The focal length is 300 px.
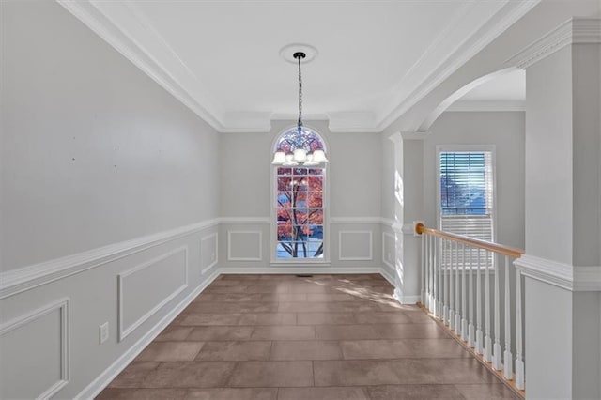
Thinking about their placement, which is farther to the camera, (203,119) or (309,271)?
(309,271)

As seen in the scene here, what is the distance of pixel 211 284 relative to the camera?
4953 mm

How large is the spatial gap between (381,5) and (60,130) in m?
2.41

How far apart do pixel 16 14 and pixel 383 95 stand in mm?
3986

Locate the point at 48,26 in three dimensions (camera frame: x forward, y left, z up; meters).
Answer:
(1.76, 1.47, 1.01)

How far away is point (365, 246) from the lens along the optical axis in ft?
18.4

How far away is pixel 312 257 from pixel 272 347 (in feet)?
9.54

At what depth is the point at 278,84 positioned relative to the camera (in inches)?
158

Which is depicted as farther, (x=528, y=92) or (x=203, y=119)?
(x=203, y=119)

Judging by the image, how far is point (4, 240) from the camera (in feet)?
4.86

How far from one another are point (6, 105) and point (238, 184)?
13.7 ft

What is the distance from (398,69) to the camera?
3.53 metres

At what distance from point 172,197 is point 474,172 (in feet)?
14.9

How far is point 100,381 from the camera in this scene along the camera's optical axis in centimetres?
222

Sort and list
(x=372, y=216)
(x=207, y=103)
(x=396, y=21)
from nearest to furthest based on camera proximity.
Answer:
(x=396, y=21)
(x=207, y=103)
(x=372, y=216)

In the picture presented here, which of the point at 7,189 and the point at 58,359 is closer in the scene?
the point at 7,189

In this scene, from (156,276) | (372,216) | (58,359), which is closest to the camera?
(58,359)

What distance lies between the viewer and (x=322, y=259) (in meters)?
5.64

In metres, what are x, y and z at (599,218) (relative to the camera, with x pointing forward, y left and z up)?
(1.62, -1.61, -0.10)

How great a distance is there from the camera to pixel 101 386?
2229 millimetres

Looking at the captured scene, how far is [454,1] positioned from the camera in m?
2.28

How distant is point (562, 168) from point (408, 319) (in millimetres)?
2356

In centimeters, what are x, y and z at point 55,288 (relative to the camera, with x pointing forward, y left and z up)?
(181, 147, -53)
